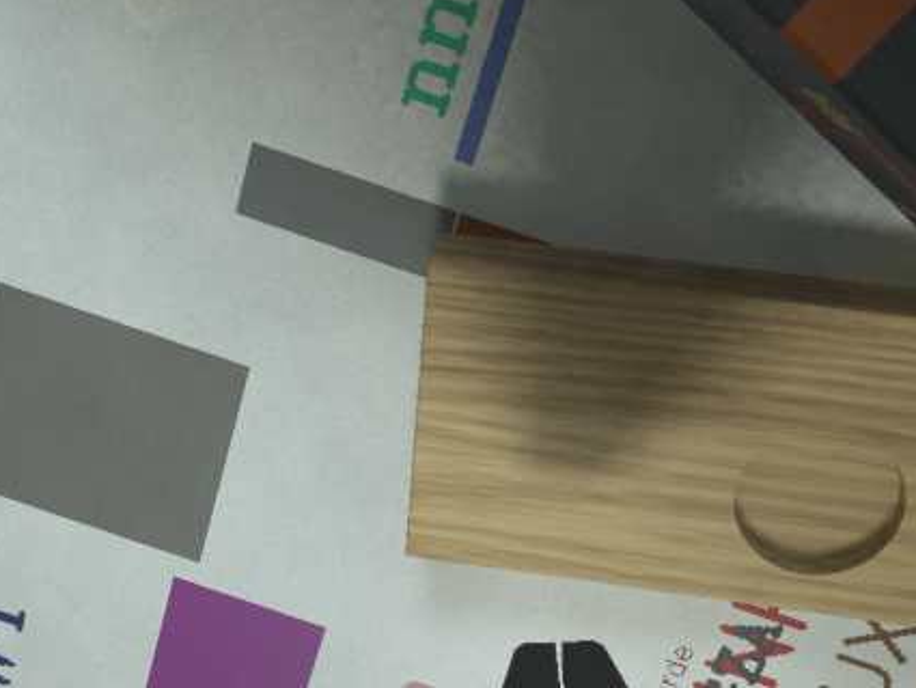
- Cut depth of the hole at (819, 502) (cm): 0.3
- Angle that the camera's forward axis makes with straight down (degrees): 22
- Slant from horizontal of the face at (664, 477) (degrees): 0
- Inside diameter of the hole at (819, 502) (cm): 2.3
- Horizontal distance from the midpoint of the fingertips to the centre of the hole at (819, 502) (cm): 3.7
